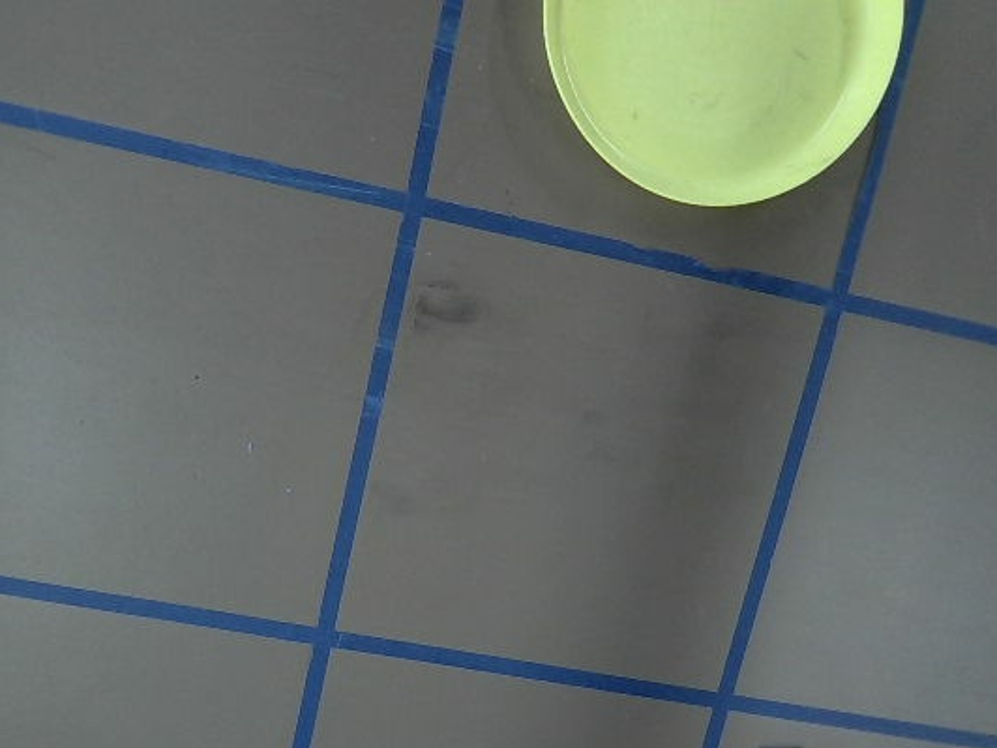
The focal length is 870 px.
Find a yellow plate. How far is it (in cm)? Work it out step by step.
Pixel: (724, 94)
Endpoints: (563, 104), (879, 104)
Apparent size = 879 - 563 = 316 px
Real size: about 16.4 cm
Distance = focal length * real size / apparent size = 870 * 16.4 / 316 = 45.2 cm
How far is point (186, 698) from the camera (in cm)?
48.2
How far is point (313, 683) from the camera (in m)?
0.488
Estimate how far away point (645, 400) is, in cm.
47.5
